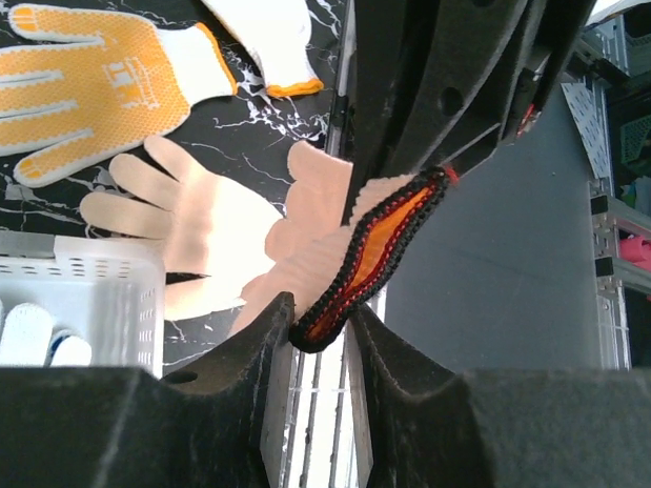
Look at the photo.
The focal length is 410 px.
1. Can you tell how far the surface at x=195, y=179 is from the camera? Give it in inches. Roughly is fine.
Somewhere near 15 in.
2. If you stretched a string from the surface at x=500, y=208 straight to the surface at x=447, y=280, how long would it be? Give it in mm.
They're about 158 mm apart.
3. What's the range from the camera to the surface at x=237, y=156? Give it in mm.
Close to 409 mm.
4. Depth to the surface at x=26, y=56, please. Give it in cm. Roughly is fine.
It's roughly 33 cm from the lens.
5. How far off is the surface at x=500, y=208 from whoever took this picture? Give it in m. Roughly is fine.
0.59 m or so.
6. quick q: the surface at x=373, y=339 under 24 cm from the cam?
yes
